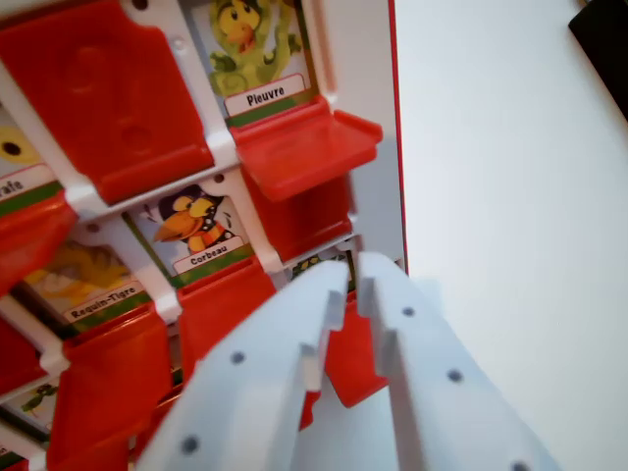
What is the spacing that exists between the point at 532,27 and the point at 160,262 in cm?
23.2

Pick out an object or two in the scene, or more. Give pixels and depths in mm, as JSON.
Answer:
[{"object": "white bench", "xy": [510, 196], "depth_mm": 173}, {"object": "red guessing-game board", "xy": [397, 147], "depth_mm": 101}]

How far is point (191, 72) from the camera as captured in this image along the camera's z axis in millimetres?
71

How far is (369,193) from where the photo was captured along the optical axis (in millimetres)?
106

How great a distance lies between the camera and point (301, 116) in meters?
0.083

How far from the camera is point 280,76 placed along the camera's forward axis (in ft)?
0.274

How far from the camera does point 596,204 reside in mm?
178

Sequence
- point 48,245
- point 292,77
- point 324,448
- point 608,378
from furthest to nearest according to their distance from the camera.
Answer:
point 608,378 → point 324,448 → point 292,77 → point 48,245

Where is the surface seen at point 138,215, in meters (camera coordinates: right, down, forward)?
(-0.046, -0.003, 0.088)

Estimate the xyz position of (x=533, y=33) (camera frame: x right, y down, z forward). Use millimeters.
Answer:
(124, -111, 195)

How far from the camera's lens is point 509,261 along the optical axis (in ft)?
0.546

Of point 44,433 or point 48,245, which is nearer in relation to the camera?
point 48,245

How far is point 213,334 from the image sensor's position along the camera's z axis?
85mm

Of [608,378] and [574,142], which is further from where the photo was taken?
[574,142]

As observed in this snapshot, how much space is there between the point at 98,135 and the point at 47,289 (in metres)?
0.047

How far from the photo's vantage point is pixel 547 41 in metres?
0.195

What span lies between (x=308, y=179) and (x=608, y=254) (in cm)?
19.0
